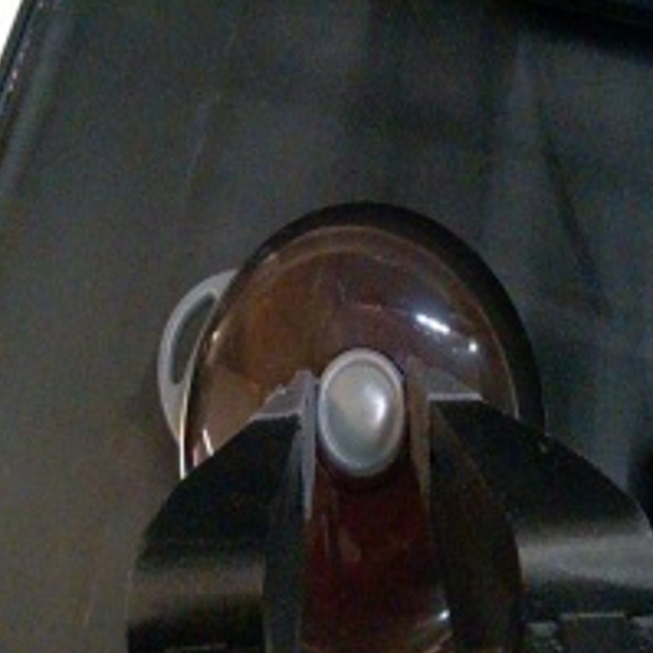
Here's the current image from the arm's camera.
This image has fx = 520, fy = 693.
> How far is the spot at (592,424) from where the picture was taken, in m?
0.230 m
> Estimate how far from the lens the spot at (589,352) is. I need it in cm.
24.0 cm
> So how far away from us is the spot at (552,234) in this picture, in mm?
258 mm
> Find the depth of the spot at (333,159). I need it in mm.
271 mm
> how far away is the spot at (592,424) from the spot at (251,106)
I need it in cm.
20.9 cm
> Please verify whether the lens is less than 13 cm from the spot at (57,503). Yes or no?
no
